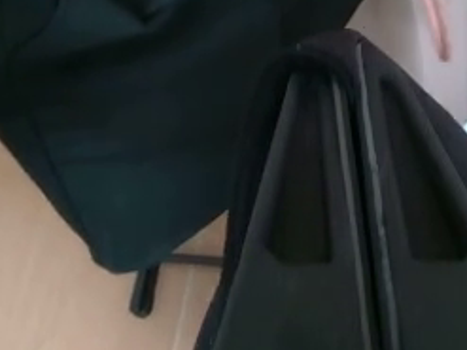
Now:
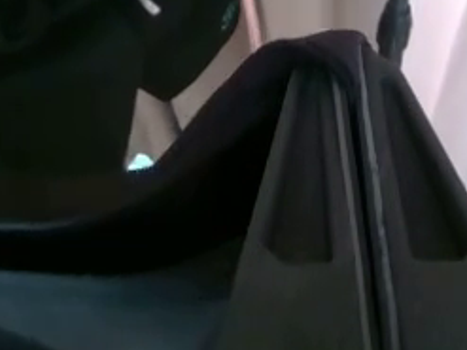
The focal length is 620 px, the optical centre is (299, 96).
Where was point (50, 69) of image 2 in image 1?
[187, 46]
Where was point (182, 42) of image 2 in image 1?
[318, 5]
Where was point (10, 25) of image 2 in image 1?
[143, 4]
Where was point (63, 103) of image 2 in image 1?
[203, 80]
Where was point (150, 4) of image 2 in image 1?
out of view
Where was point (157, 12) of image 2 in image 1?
out of view
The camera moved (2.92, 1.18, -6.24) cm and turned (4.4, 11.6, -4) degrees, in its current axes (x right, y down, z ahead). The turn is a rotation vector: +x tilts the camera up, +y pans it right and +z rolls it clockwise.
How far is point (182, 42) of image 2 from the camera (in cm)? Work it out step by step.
Match in image 1: (318, 5)
Lens distortion: small
Corrected for the turn = (318, 5) rotated by (-4.4, -11.6, 4) degrees = (197, 50)
Shift in x = 197 − 182 = 15 px
Pixels from centre = 197 − 299 = -102 px
Depth = (focal length × move right − pixels from centre × move ahead) ÷ shift = (620 × 2.92 − (-102) × (-6.24)) ÷ 15 = (1810.4 − 636.48) ÷ 15 = 1173.92 ÷ 15 = 78.3 cm
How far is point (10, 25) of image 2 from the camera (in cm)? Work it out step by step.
Match in image 1: (143, 4)
Lens distortion: small
Corrected for the turn = (143, 4) rotated by (-4.4, -11.6, 4) degrees = (8, 31)
Shift in y = 31 − 25 = 6 px, too small to triangulate
Depth by eye ≈ 49.3 cm
